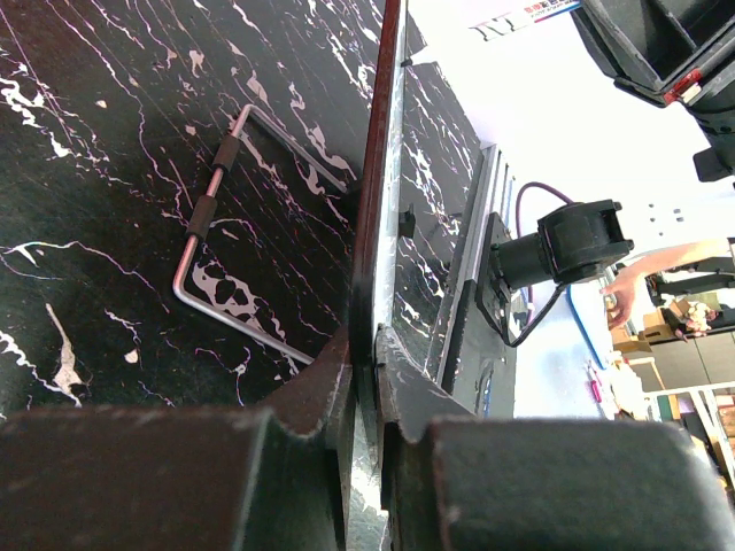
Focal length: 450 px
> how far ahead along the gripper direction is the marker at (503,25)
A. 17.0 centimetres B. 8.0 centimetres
A. 17.0 centimetres
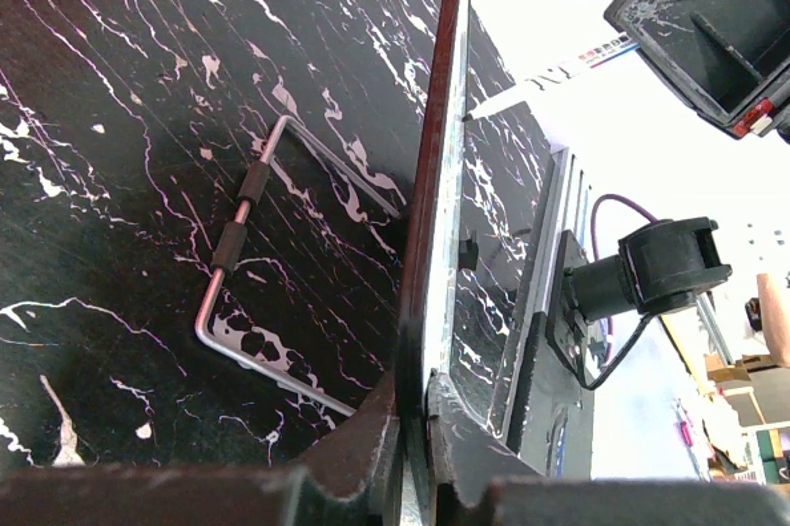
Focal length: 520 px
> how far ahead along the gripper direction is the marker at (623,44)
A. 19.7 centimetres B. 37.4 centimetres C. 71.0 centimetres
A. 19.7 centimetres
